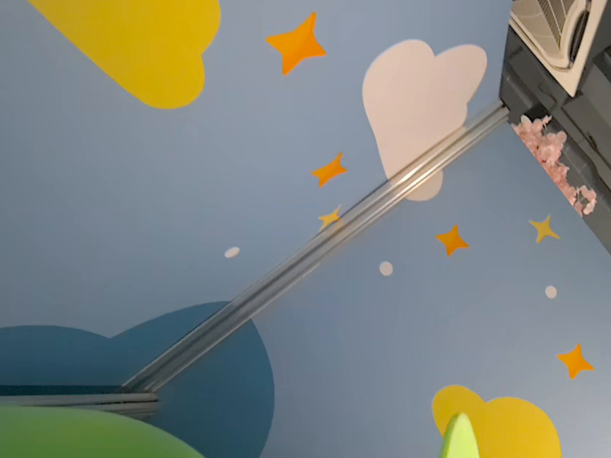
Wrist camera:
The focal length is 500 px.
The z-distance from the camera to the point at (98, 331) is 79.6cm.
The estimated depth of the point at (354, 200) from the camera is 91.4cm.
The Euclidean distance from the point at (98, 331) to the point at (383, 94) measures 51.3cm.
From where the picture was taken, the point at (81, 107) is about 48.9cm away.
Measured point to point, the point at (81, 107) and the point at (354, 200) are 50.6cm apart.
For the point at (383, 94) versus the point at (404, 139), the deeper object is the point at (404, 139).
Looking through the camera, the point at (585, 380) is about 75.2cm away.
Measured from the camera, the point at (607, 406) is 73.1cm away.
